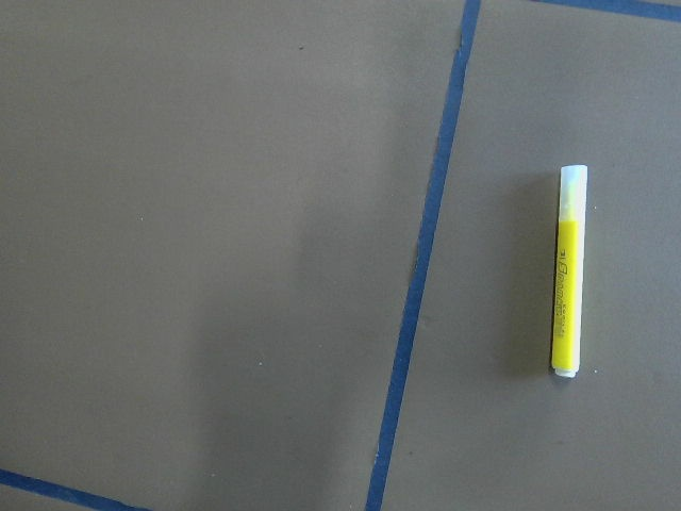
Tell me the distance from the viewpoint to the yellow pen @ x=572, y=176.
About 31.4 cm.
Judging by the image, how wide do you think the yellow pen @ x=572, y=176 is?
About 1.6 cm.
